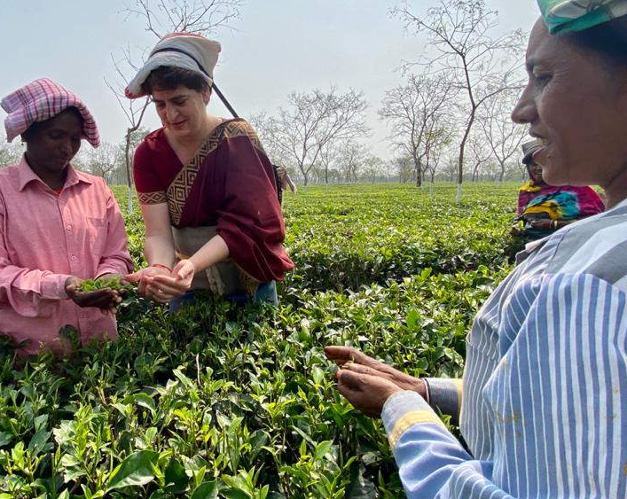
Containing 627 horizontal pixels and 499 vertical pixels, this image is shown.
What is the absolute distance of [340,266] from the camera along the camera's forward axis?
444 centimetres

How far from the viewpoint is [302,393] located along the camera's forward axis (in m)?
1.46

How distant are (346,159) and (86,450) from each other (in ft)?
225

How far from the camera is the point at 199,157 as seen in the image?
2.00 metres

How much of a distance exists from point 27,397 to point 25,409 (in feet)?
0.48

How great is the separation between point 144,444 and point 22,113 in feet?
4.79

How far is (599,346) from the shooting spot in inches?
23.3

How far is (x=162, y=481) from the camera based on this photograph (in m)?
1.03

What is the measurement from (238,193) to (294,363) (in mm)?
776

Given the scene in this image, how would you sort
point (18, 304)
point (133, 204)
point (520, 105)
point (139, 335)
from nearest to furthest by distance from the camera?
point (520, 105) → point (18, 304) → point (139, 335) → point (133, 204)

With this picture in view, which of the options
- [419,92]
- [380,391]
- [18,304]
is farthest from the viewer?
[419,92]

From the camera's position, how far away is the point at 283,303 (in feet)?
8.89

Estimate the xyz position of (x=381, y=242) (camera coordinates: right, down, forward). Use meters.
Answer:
(0.71, -0.09, 4.96)

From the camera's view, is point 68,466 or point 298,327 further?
point 298,327

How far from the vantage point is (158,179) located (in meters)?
2.08

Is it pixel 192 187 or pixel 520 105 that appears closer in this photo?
pixel 520 105

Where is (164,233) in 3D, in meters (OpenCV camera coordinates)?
(-0.74, -0.08, 2.12)

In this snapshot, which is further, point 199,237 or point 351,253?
point 351,253

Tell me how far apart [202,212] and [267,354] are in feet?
2.38

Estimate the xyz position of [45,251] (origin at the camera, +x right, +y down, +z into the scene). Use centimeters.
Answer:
(-120, 1, 187)

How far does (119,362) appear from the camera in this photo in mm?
1715

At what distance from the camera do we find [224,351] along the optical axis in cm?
173

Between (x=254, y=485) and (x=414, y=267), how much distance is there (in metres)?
3.87
